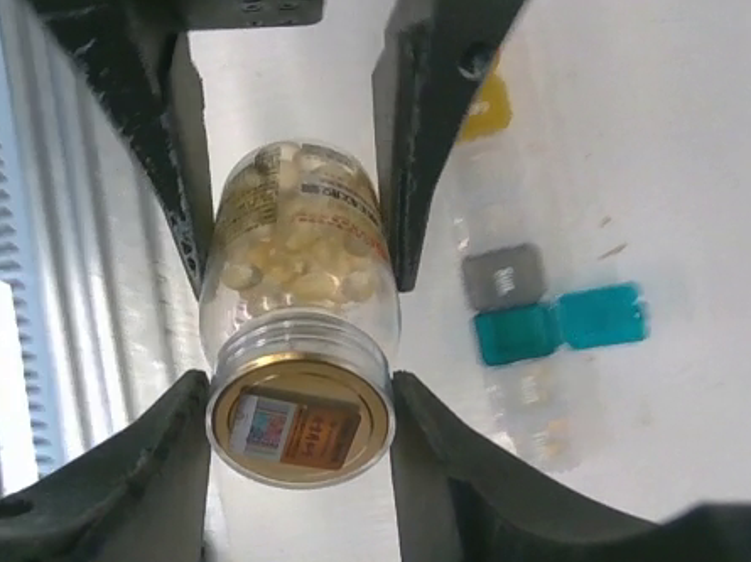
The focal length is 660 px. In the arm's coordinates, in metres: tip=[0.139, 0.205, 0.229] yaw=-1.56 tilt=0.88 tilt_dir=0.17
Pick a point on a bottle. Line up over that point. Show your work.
Bottle: pixel (297, 311)
Going straight down, the gripper lands at: (303, 386)
Error right in the image ≈ 0.000 m
Error up in the image ≈ 0.017 m
Image right, in the arm's axes = (cos(yaw), sin(yaw)) = (cos(-1.56), sin(-1.56)) = (0.011, -1.000)
Image up, in the arm's axes = (-sin(yaw), cos(yaw)) = (1.000, 0.011)
Move = error right · image right + error up · image up = 0.000 · (0.011, -1.000) + 0.017 · (1.000, 0.011) = (0.017, 0.000) m
Goal = tip + move = (0.139, 0.205) + (0.017, 0.000) = (0.156, 0.205) m
Distance to move = √(0.017² + 0.000²) = 0.017 m
Lined up before moving (within 0.02 m)? 0.017 < 0.02, so yes
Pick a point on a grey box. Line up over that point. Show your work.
Grey box: pixel (503, 279)
Going straight down, the gripper lands at: (303, 386)
Error right in the image ≈ 0.062 m
Error up in the image ≈ 0.029 m
Image right, in the arm's axes = (cos(yaw), sin(yaw)) = (cos(-1.56), sin(-1.56)) = (0.011, -1.000)
Image up, in the arm's axes = (-sin(yaw), cos(yaw)) = (1.000, 0.011)
Move = error right · image right + error up · image up = 0.062 · (0.011, -1.000) + 0.029 · (1.000, 0.011) = (0.030, -0.062) m
Goal = tip + move = (0.139, 0.205) + (0.030, -0.062) = (0.169, 0.143) m
Distance to move = √(0.030² + (-0.062)²) = 0.069 m
Lined up before moving (within 0.02 m)? 0.069 ≥ 0.02, so no
